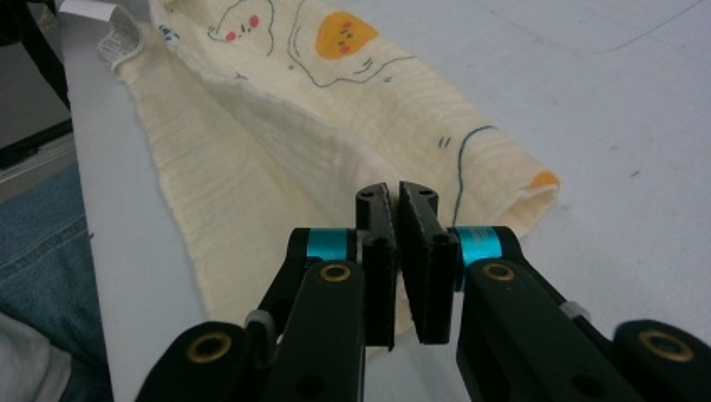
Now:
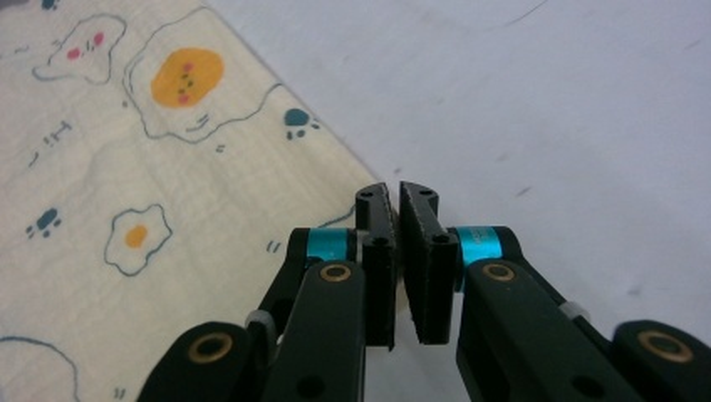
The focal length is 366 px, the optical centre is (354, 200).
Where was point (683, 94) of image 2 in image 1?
out of view
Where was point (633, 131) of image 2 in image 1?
out of view
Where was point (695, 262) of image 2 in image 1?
out of view
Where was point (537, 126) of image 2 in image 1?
[644, 126]
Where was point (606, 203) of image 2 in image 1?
out of view
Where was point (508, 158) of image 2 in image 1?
[620, 148]
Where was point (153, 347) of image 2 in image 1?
hidden
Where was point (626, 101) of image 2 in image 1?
out of view
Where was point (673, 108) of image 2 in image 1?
out of view
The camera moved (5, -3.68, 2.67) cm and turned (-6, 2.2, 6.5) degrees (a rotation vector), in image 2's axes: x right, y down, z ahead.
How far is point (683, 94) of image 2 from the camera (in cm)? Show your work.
Same point in image 1: out of view, so can't triangulate
Depth by eye ≈ 12.8 cm
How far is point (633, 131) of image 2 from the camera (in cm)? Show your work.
Same point in image 1: out of view, so can't triangulate
Depth by eye ≈ 12.6 cm
